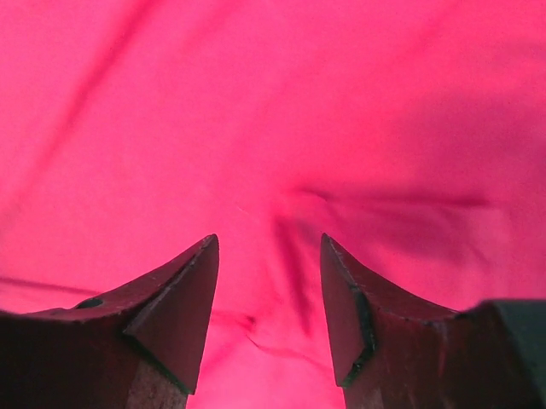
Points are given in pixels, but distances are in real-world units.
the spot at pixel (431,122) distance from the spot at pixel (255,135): 97 millimetres
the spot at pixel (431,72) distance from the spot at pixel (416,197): 67 millimetres
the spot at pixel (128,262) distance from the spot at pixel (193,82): 127 millimetres
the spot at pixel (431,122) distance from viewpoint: 180 millimetres
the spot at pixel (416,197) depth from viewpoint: 190 millimetres
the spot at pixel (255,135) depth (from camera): 196 millimetres
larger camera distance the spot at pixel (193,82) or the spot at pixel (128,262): The spot at pixel (128,262)
